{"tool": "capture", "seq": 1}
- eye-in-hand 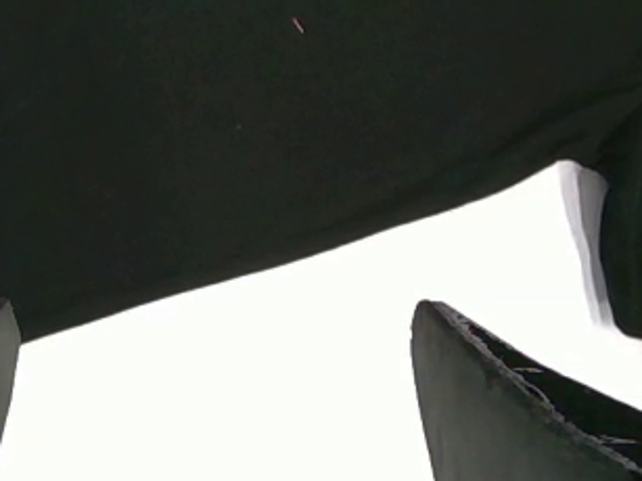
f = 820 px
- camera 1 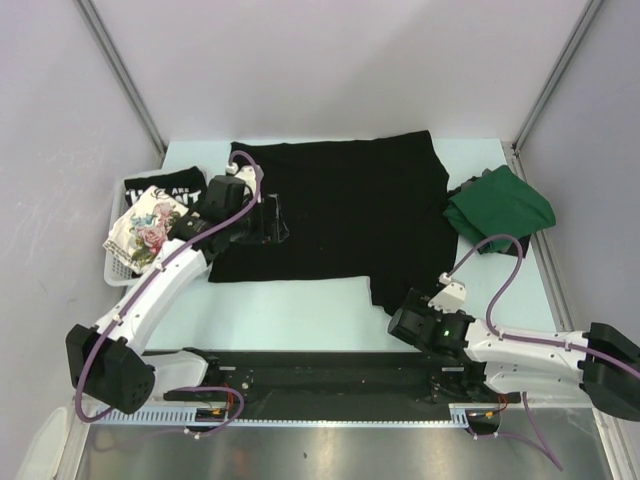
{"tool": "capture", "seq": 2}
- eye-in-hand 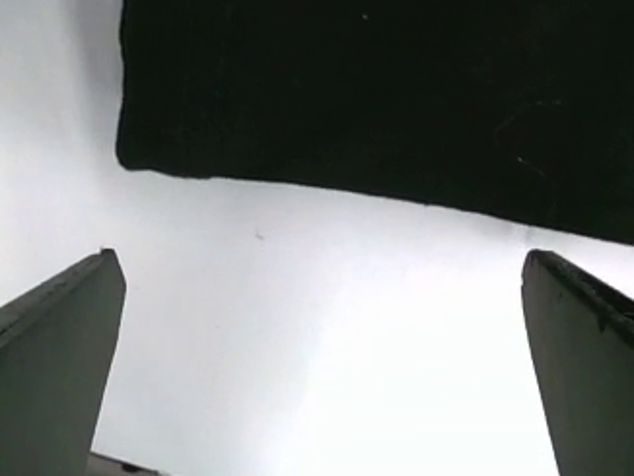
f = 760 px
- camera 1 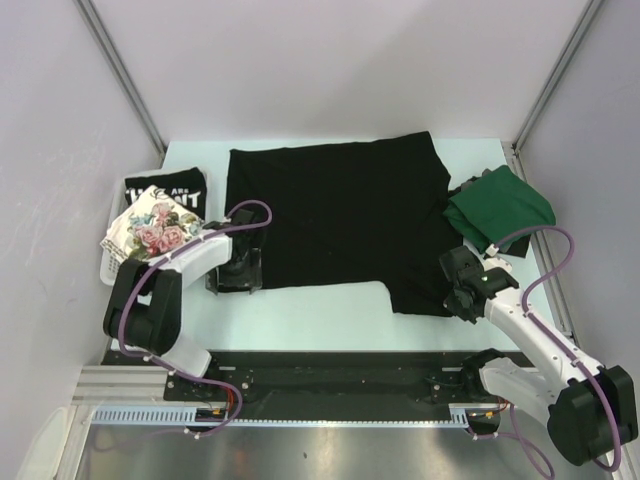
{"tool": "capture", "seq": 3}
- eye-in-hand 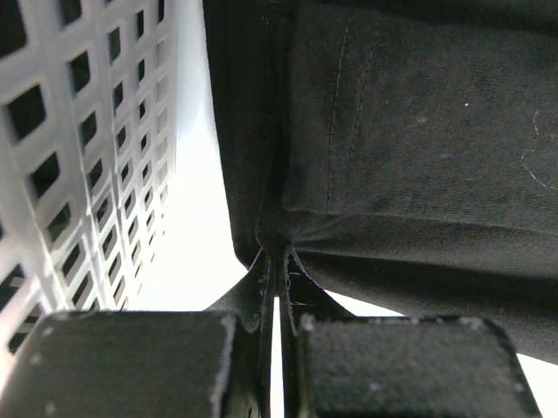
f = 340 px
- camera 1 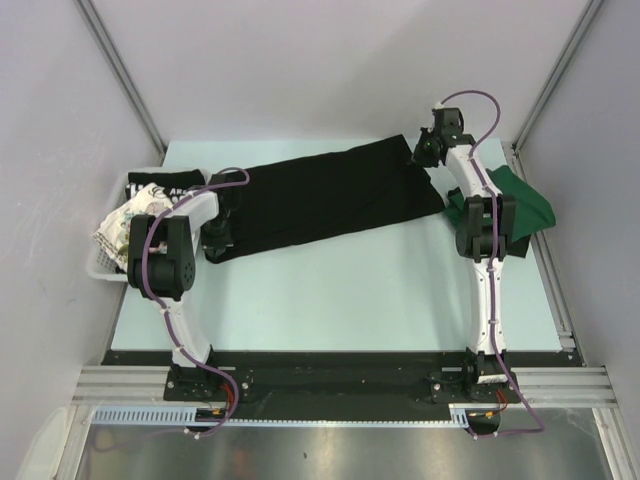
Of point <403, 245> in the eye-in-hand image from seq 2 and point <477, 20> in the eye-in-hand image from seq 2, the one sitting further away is point <403, 245> in the eye-in-hand image from seq 2.
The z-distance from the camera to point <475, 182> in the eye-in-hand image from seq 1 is 15 in.
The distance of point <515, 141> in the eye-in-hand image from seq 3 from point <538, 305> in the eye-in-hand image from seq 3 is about 3 in.
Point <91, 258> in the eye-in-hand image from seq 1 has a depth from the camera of 12 in.
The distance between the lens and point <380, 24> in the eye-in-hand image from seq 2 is 5 in.
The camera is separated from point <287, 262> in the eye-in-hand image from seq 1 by 14 in.
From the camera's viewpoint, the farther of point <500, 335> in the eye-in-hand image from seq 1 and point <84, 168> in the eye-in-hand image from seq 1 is point <500, 335> in the eye-in-hand image from seq 1.
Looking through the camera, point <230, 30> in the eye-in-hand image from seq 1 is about 13 in away.
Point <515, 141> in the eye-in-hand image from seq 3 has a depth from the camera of 5 in.
